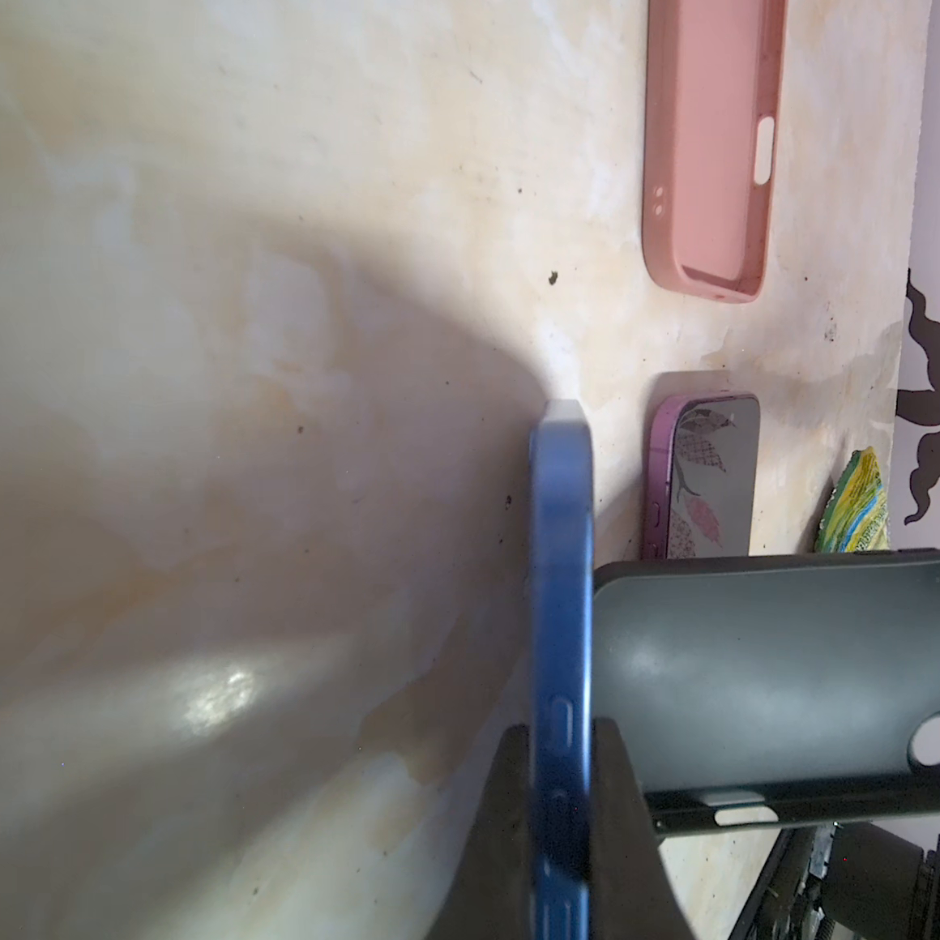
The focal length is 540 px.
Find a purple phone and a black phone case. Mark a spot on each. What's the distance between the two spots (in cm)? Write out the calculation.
Purple phone: pixel (702, 449), depth ≈ 17.9 cm
Black phone case: pixel (773, 668), depth ≈ 15.9 cm
Difference across the image ≈ 6.2 cm
Depth difference = 17.9 − 15.9 = 2.0 cm
Straight-line distance = √(difference across the image² + depth difference²) = √(6.2² + 2.0²) = 6.5 cm
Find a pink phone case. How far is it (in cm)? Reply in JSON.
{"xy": [714, 27], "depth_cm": 17.1}
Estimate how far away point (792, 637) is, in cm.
15.8
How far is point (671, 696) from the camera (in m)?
0.155
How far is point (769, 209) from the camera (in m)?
0.202
